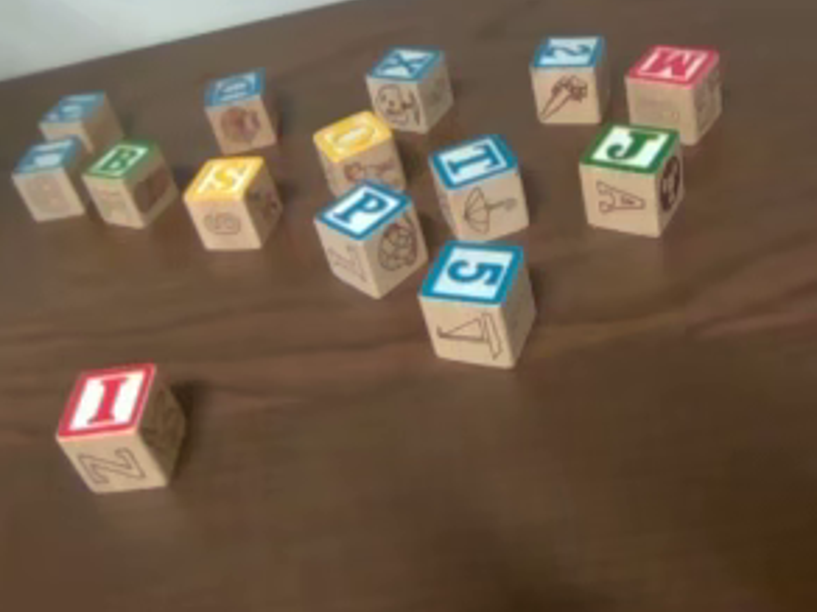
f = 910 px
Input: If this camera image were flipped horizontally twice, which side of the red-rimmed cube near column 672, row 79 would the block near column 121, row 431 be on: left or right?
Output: left
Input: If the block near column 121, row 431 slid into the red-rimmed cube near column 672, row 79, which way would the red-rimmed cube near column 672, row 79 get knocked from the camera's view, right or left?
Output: right
